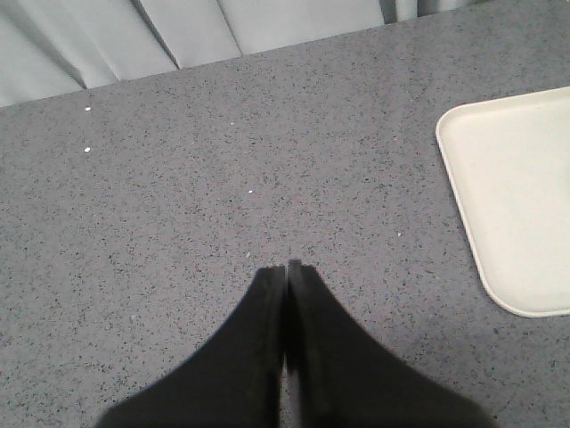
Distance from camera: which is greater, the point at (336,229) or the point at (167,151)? point at (167,151)
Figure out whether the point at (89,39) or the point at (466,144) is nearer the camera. point at (466,144)
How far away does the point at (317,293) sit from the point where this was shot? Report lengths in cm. 10.2
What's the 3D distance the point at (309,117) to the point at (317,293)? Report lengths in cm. 42.1
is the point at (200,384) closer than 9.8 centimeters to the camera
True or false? True
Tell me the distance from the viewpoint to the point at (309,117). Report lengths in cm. 50.8
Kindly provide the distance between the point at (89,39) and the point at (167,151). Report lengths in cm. 18.4
